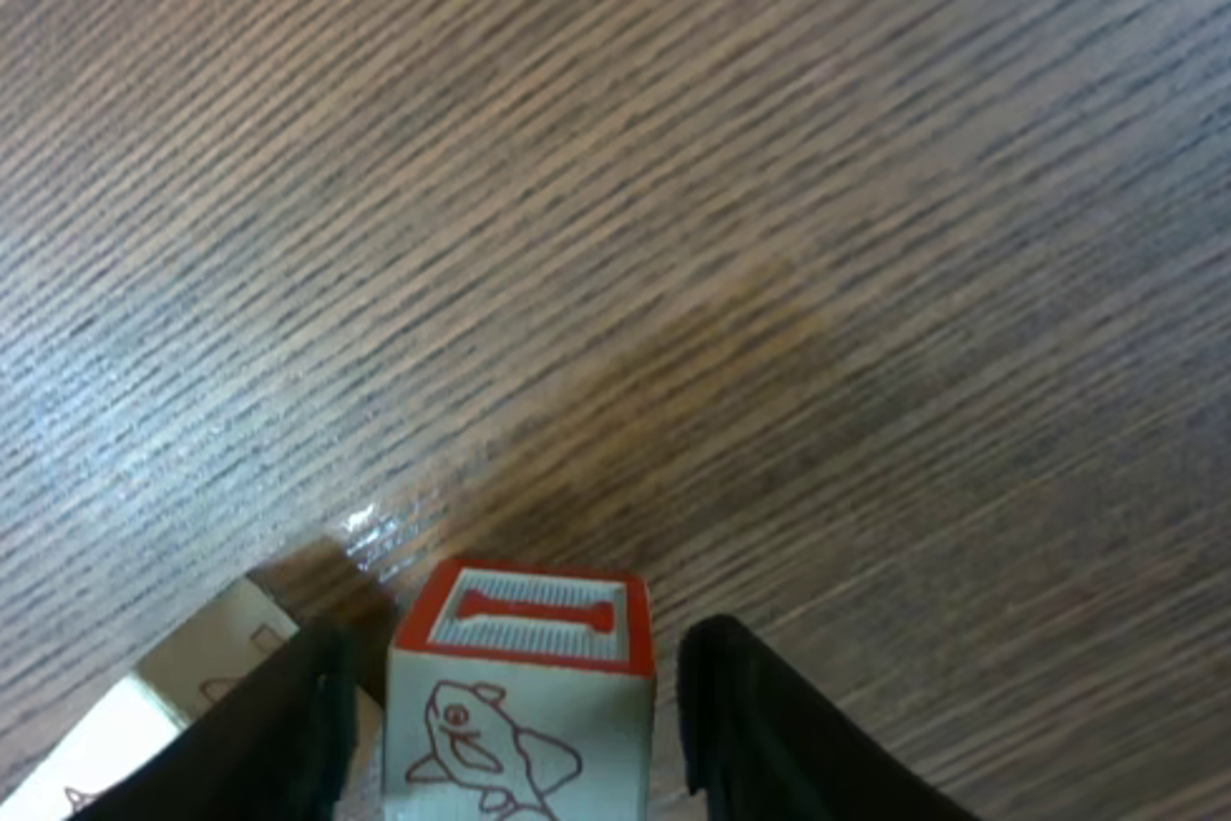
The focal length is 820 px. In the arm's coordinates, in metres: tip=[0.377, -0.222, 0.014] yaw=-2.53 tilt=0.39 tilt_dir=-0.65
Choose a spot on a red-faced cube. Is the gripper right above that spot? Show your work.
Red-faced cube: at (519, 656)
Spot straight below the gripper: (521, 659)
Error right in the image ≈ 0.000 m
Error up in the image ≈ 0.002 m
Image right, in the arm's axes = (cos(yaw), sin(yaw)) = (cos(-2.53), sin(-2.53)) = (-0.819, -0.574)
Image up, in the arm's axes = (-sin(yaw), cos(yaw)) = (0.574, -0.819)
Move = error right × image right + error up × image up = 0.000 × (-0.819, -0.574) + 0.002 × (0.574, -0.819) = (0.001, -0.002) m
New position = tip + move = (0.377, -0.222) + (0.001, -0.002) = (0.378, -0.224) m
Length of the move = √(0.001² + (-0.002)²) = 0.002 m
Lined up (within 0.02 m)? 0.002 < 0.02, so yes
